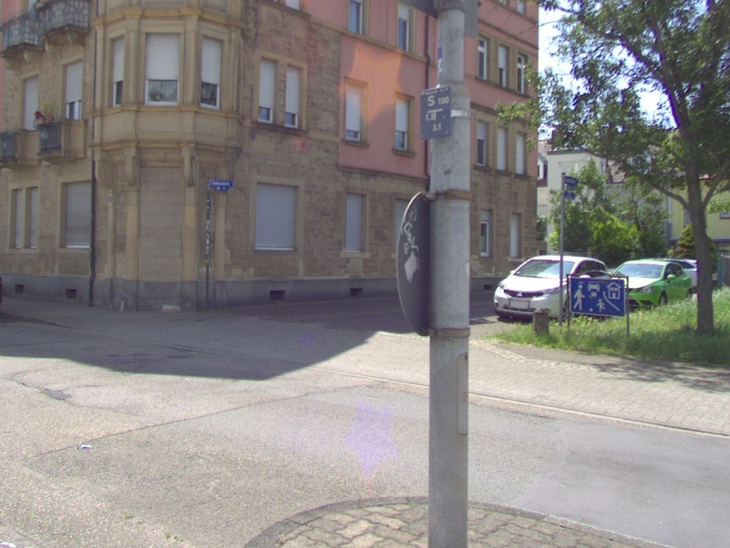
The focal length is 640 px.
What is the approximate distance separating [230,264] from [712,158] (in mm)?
10934

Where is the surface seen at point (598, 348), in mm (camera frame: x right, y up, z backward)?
(3721, -1152, -10900)

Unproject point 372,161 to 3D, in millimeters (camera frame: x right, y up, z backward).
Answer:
(201, 3530, -20627)

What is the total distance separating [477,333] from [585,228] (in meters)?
21.2

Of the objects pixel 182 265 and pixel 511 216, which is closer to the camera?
pixel 182 265

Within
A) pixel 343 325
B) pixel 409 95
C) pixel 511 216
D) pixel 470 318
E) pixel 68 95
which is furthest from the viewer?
pixel 511 216

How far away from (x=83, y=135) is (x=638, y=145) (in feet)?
44.1

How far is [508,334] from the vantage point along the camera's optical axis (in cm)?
1227

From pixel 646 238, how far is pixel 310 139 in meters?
21.5

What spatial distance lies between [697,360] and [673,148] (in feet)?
24.3

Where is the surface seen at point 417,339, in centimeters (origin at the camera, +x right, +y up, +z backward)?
(90, -112, -1160)

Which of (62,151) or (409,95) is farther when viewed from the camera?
(409,95)

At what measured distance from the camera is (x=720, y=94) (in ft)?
40.7

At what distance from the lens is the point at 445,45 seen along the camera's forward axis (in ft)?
8.63

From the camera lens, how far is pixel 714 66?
12504 millimetres

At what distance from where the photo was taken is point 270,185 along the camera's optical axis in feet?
57.8

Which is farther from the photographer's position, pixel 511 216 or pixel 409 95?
pixel 511 216

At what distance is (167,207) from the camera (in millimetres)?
15486

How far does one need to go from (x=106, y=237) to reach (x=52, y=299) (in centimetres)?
302

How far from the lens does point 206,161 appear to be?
15747 mm

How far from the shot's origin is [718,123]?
12316 millimetres

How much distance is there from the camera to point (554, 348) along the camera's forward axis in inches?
426

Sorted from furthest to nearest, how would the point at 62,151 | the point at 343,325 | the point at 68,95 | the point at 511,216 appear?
the point at 511,216 → the point at 68,95 → the point at 62,151 → the point at 343,325
